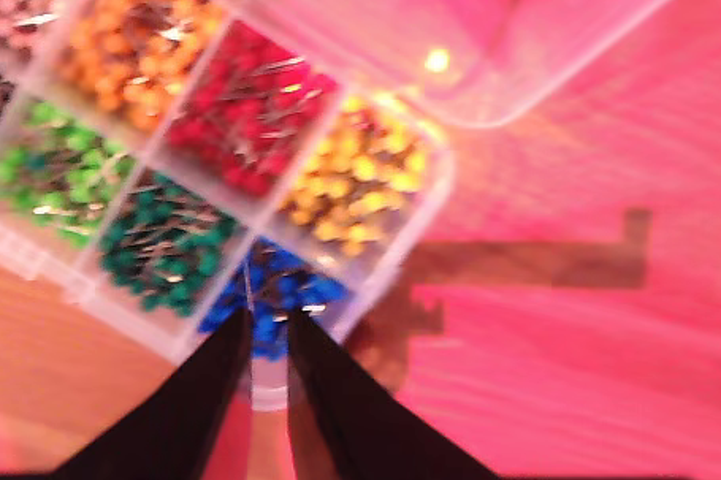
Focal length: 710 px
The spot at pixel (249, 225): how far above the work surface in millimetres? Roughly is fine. 18 millimeters.
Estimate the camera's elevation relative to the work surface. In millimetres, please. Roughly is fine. 145 millimeters.
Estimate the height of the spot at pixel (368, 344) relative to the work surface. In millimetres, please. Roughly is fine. 0 millimeters.
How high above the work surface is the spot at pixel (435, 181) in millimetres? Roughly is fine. 15 millimeters.
